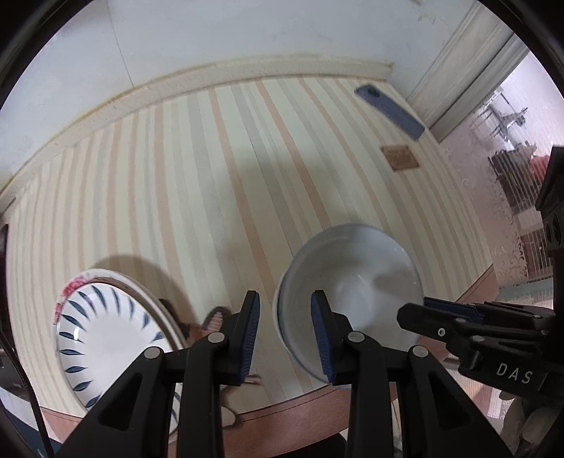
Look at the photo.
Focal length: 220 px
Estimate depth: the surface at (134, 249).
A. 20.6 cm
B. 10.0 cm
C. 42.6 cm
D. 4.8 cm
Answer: A.
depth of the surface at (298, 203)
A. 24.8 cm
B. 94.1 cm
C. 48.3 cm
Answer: A.
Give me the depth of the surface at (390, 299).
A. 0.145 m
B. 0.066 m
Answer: A.
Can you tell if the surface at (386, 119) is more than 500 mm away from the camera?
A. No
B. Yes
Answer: A.
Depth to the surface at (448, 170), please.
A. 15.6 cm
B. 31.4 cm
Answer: B.
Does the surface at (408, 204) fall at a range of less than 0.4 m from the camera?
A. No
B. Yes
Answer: B.
